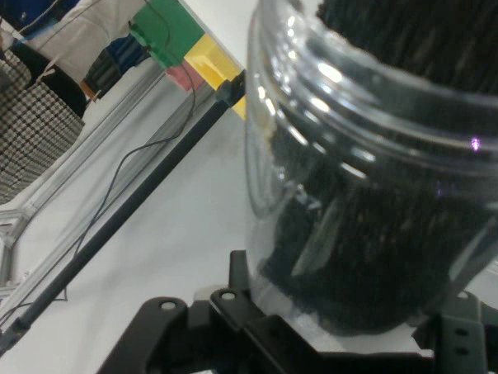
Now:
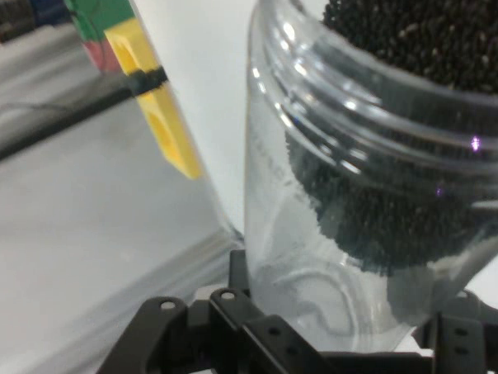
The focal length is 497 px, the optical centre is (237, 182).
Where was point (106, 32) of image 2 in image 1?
[185, 56]
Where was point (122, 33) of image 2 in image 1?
[199, 52]
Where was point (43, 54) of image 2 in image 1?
[135, 94]
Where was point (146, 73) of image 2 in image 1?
[232, 82]
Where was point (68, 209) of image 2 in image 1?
[203, 224]
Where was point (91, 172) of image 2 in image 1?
[211, 185]
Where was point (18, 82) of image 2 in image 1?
[124, 127]
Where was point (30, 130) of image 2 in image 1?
[153, 167]
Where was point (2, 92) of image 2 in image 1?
[114, 139]
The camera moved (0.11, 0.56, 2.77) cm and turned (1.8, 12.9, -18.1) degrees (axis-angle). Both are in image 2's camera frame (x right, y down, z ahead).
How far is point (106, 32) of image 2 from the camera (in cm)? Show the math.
Match in image 1: (185, 56)
Lens distortion: small
Corrected for the turn = (185, 56) rotated by (-1.8, -12.9, 18.1) degrees = (112, 39)
Parallax in y = 39 − 32 = 7 px, too small to triangulate
Depth ≈ 88.6 cm
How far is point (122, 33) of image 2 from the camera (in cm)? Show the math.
Match in image 1: (199, 52)
Lens distortion: small
Corrected for the turn = (199, 52) rotated by (-1.8, -12.9, 18.1) degrees = (127, 41)
Parallax in y = 41 − 33 = 8 px, too small to triangulate
Depth ≈ 83.5 cm
